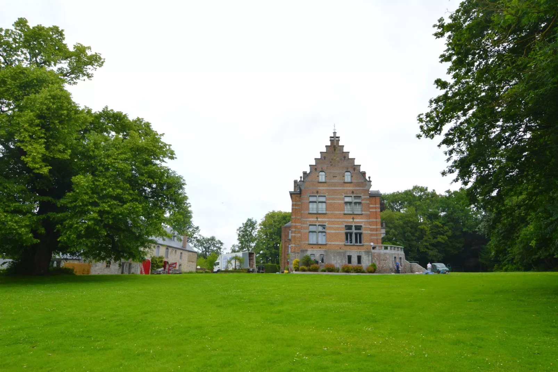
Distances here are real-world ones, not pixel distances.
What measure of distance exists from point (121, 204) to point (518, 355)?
72.3ft

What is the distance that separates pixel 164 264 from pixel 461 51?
44434 millimetres

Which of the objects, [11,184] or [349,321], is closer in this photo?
[349,321]

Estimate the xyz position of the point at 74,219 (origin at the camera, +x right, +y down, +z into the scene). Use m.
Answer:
(-12.16, 1.97, 22.19)

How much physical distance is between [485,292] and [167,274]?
1209 inches

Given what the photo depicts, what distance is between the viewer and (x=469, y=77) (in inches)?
608

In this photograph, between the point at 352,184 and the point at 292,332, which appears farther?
the point at 352,184

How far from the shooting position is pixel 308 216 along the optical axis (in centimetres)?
4234

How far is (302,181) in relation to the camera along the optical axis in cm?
4328

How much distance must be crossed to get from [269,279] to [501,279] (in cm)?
1540

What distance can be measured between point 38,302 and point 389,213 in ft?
209

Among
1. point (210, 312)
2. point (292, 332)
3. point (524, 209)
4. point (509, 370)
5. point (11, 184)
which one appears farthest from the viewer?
point (11, 184)

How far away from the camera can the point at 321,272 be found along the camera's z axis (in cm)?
3903

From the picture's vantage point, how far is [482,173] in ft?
50.2

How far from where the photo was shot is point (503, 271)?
54031 millimetres

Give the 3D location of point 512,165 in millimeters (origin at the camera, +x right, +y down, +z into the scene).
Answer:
(8761, -775, 13984)

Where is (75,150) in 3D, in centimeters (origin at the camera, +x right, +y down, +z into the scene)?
(-1342, -237, 2461)

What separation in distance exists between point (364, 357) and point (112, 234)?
21.7 m

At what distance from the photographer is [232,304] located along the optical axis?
15148 millimetres

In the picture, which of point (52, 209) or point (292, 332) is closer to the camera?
point (292, 332)

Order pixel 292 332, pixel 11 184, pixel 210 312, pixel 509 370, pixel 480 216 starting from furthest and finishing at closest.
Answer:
pixel 480 216, pixel 11 184, pixel 210 312, pixel 292 332, pixel 509 370

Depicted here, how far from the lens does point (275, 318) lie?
12516mm

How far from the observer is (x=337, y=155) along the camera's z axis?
43.8 meters
